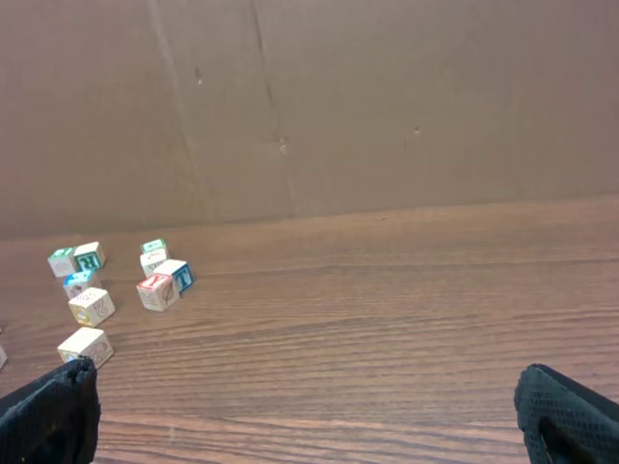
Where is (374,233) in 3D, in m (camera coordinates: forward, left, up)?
(0.558, -0.087, -0.002)

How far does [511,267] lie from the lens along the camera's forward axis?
1.436ft

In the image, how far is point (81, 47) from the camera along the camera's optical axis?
606 millimetres

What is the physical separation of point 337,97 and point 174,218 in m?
0.340

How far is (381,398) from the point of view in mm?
313

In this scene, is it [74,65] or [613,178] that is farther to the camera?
[74,65]

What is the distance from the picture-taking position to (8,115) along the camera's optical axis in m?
0.694

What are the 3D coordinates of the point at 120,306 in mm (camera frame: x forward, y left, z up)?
(500, 224, -88)

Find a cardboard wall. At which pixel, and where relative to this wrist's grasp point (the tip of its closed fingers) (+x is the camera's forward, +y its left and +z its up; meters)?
(424, 103), offset (0.453, -0.151, 0.204)

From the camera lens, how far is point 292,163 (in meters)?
0.619

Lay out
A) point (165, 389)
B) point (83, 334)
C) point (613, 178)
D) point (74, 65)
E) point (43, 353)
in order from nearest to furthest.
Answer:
point (165, 389) < point (83, 334) < point (43, 353) < point (613, 178) < point (74, 65)

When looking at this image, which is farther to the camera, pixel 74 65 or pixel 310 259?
pixel 74 65

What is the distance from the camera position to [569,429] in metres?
0.077

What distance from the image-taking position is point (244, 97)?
587mm

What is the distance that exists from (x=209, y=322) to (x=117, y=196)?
1.266ft

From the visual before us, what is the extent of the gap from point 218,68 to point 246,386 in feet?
1.399

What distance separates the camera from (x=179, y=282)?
49.9cm

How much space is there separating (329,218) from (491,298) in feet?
0.933
